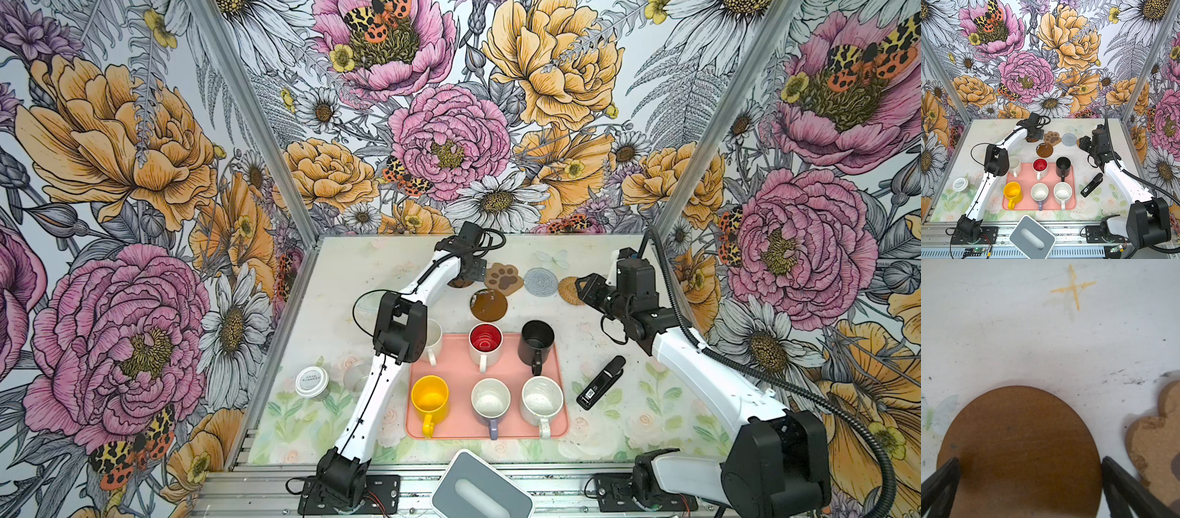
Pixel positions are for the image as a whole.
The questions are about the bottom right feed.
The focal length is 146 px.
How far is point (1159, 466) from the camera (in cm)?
9.4
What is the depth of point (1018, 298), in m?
0.12
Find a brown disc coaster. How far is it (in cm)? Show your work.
Pixel: (1019, 427)
Opposite edges: (939, 452), (1097, 452)
Span in pixels = 1097 − 939 = 158 px
Physical span ≈ 10.0 cm
Distance from the camera = focal length × physical span / span in pixels = 146 × 10.0 / 158 = 9.2 cm
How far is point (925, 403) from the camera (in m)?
0.12
